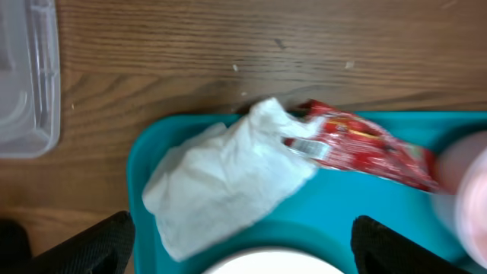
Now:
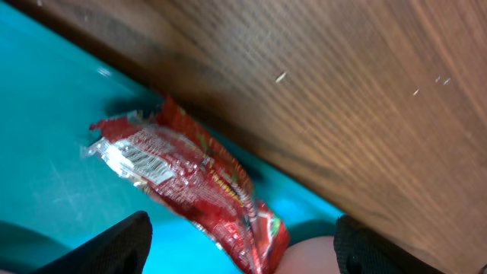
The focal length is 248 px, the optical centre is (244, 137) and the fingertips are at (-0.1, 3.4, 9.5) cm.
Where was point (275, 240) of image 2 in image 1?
[423, 158]
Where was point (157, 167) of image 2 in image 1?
[316, 147]
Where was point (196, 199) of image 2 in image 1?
[352, 155]
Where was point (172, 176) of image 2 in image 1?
[328, 148]
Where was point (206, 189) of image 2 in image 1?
[353, 143]
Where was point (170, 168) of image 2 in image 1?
[326, 143]
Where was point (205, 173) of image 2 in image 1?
[347, 133]
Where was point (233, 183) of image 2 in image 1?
[366, 129]
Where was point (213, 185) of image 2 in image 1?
[356, 138]
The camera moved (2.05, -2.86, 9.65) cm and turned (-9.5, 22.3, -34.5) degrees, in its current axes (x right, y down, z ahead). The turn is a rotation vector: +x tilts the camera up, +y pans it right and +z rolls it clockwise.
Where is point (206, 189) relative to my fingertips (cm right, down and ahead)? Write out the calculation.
Match in image 1: (353, 143)
Lens distortion: small
With the camera's turn undone = (353, 143) rotated by (9.5, -22.3, 34.5) degrees = (246, 133)
Parallax in y = 133 - 189 = -56 px
Pixels from centre = 133 - 137 = -4 px
Depth = (focal length · move down - pixels from centre · move ahead) / parallax = (248 · (-2.86) - (-4) · 9.65) / (-56) = (-709.28 - (-38.6)) / (-56) = -670.68 / (-56) = 12.0 cm
Right of the camera = (x - centre x) · depth / focal length = (206 - 244) · 12.0 / 248 = -1.8 cm
Down from the camera = (y - centre y) · depth / focal length = (189 - 137) · 12.0 / 248 = 2.5 cm
Offset = (right, down, depth) - fingertips = (-1.8, 2.5, 12.0) - (-0.1, 3.4, 9.5) = (-1.7, -0.9, 2.5) cm
Between the fingers? no
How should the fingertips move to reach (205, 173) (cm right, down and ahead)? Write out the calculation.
Match in image 1: (347, 133)
Lens distortion: small
With the camera's turn undone = (347, 133) rotated by (9.5, -22.3, 34.5) degrees = (248, 123)
Parallax in y = 123 - 173 = -50 px
Pixels from centre = 123 - 137 = -14 px
Depth = (focal length · move down - pixels from centre · move ahead) / parallax = (248 · (-2.86) - (-14) · 9.65) / (-50) = (-709.28 - (-135.1)) / (-50) = -574.18 / (-50) = 11.5 cm
Right of the camera = (x - centre x) · depth / focal length = (205 - 244) · 11.5 / 248 = -1.8 cm
Down from the camera = (y - centre y) · depth / focal length = (173 - 137) · 11.5 / 248 = 1.7 cm
Offset = (right, down, depth) - fingertips = (-1.8, 1.7, 11.5) - (-0.1, 3.4, 9.5) = (-1.7, -1.7, 2.0) cm
Between the fingers? no
